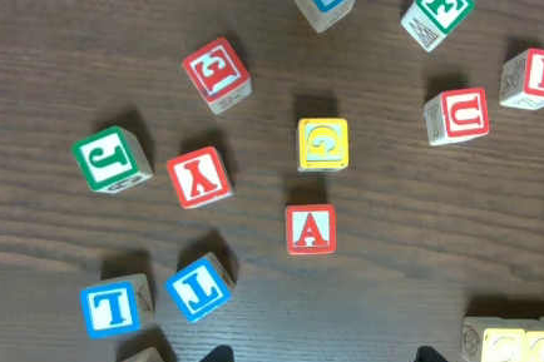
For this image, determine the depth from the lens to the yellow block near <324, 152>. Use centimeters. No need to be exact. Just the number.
25
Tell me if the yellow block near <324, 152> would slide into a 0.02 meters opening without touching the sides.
no
